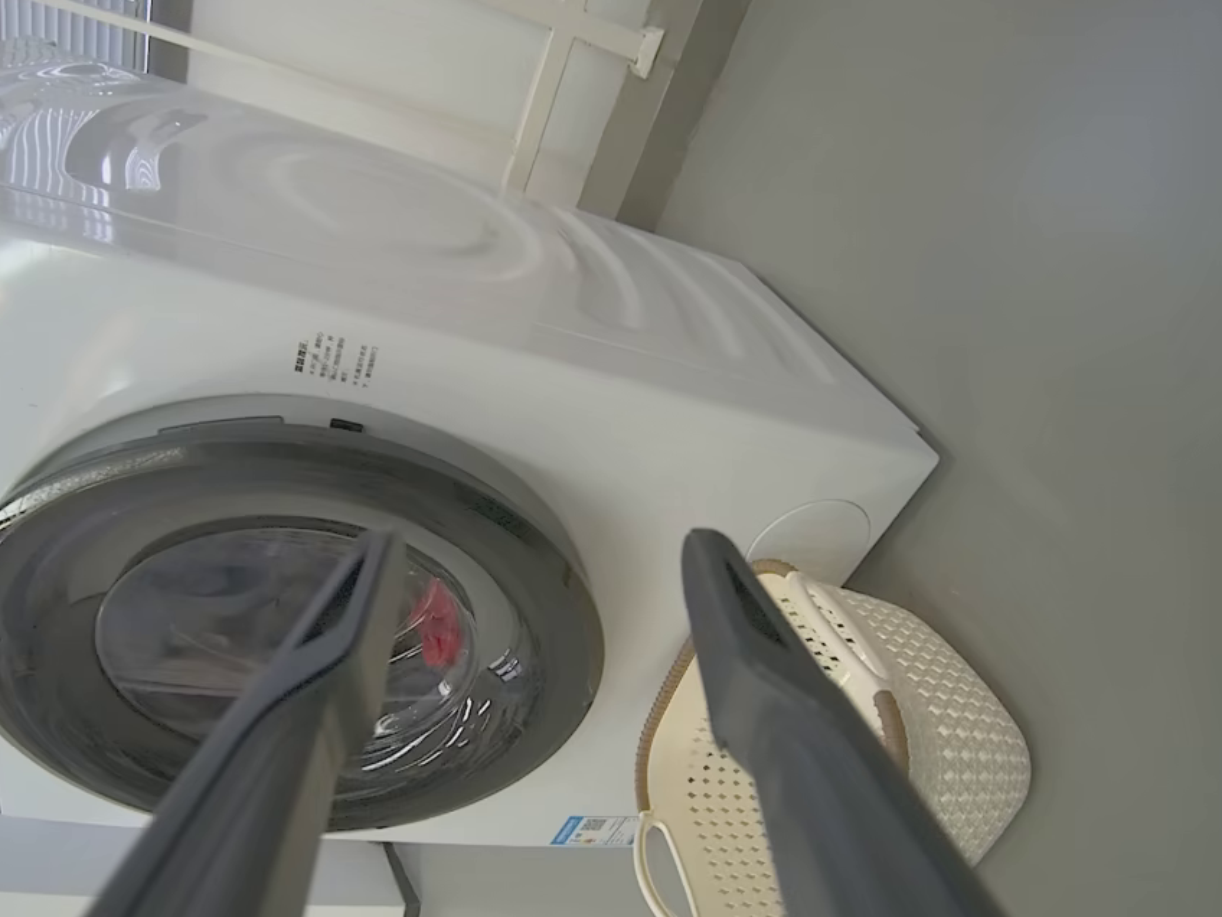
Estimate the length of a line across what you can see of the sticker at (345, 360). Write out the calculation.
Physical size ≈ 4.7 cm
Opposite edges: (297, 349), (374, 368)
Size in the image = √((374 − 297)² + (368 − 349)²) = 79 px
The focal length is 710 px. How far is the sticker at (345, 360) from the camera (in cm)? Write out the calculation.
Distance = focal length × physical size ÷ size in the image = 710 × 4.7 ÷ 79 = 42.2 cm
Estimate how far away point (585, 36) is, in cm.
105.0
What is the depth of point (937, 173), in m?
0.617
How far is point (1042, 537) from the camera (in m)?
0.470
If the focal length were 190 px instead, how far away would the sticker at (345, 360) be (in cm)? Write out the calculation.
Distance = focal length × physical size ÷ size in the image = 190 × 4.7 ÷ 79 = 11.3 cm
